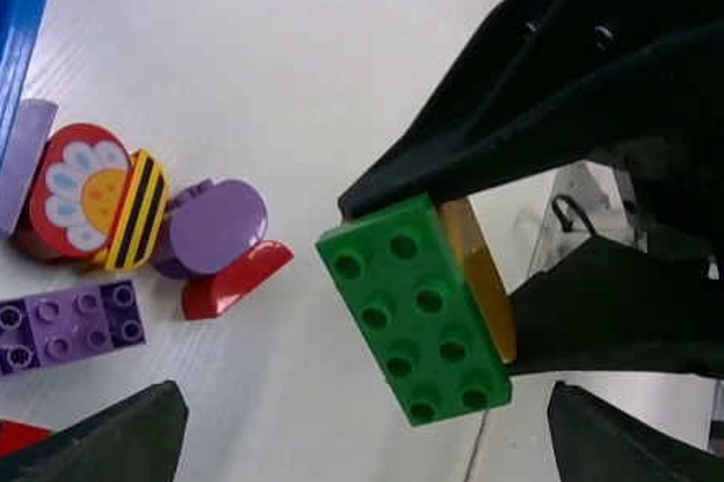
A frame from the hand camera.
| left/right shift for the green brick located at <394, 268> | right 0.8 cm |
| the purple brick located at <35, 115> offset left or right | left 14.6 cm |
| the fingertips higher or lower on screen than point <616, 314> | lower |
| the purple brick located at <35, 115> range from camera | 27.4 cm |
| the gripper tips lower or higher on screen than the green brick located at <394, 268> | lower |
